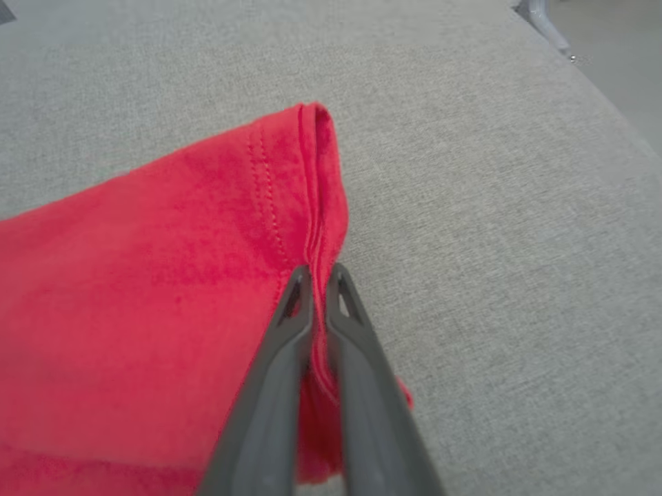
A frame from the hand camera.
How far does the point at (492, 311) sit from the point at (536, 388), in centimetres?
3.3
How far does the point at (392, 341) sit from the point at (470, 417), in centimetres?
3.9
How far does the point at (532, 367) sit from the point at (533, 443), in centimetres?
2.8
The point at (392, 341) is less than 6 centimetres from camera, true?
no
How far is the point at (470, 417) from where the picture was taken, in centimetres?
13.2
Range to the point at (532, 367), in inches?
5.5
